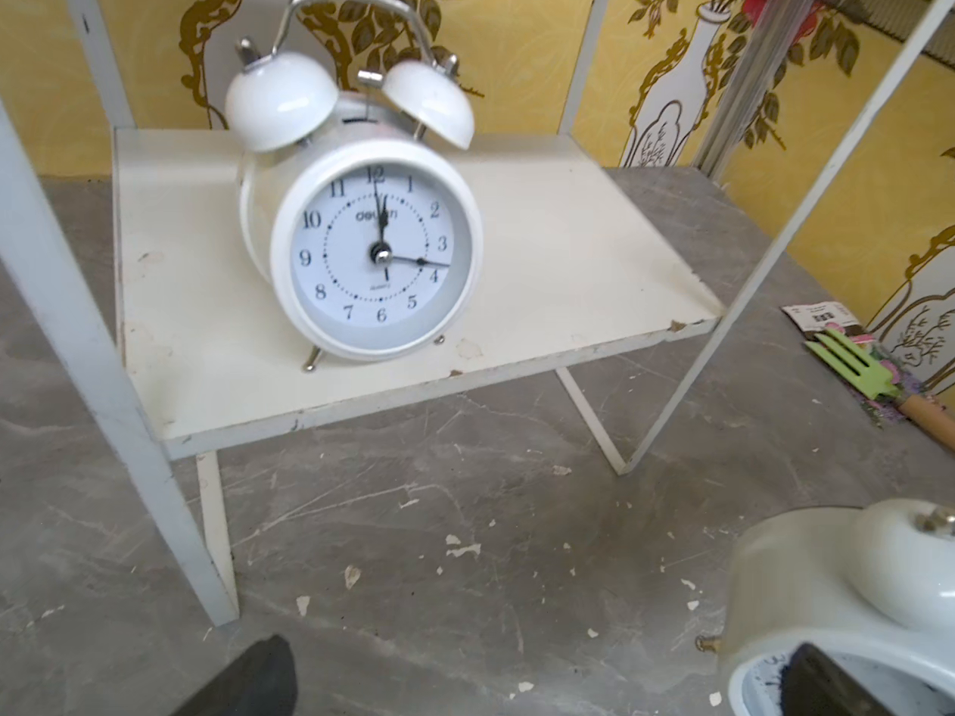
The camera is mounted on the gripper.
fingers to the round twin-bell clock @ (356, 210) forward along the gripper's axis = 4.5 inches
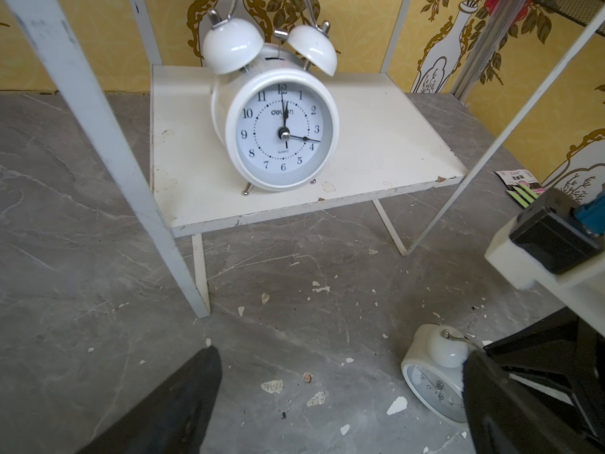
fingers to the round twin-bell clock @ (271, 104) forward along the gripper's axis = 4.1 inches
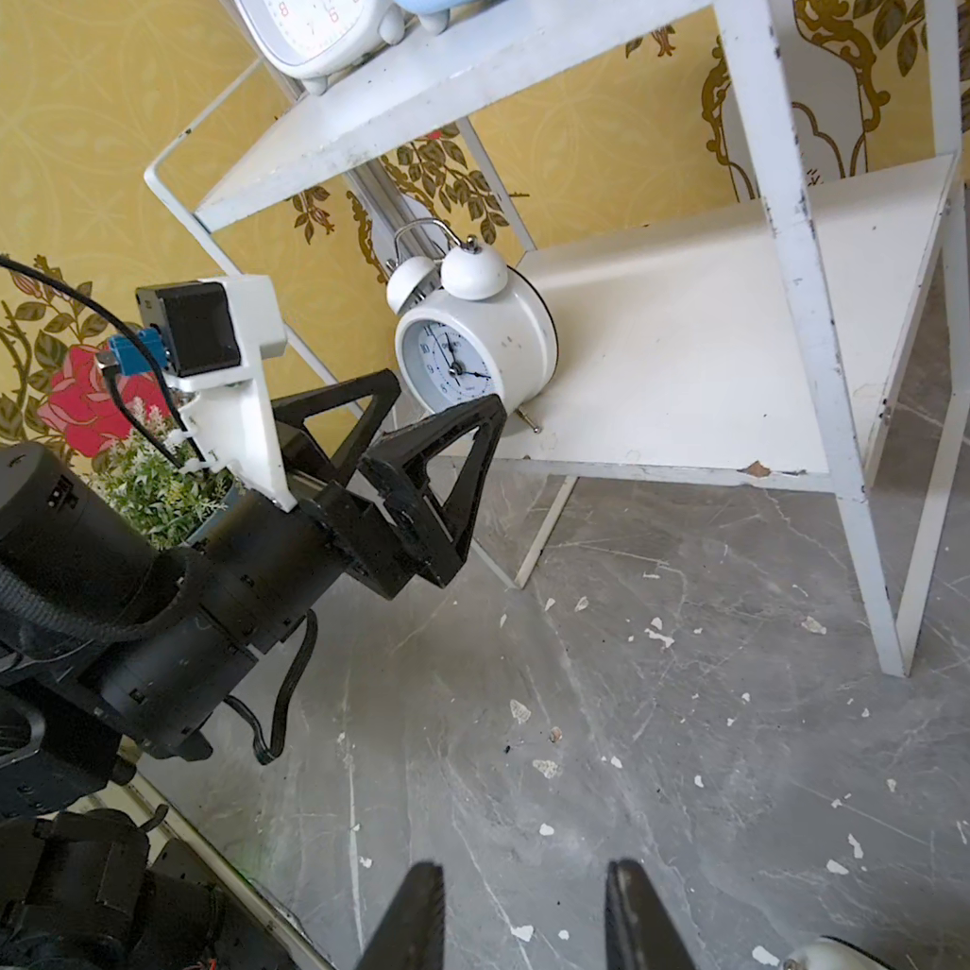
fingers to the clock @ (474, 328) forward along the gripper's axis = 10.8 inches
